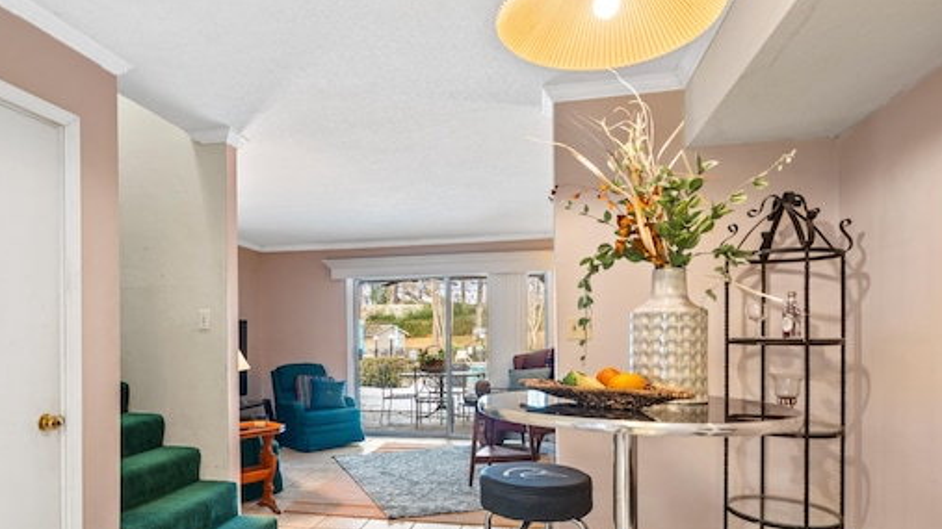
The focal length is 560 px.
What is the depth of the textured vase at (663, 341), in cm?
154.9
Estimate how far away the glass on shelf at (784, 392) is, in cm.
227.9
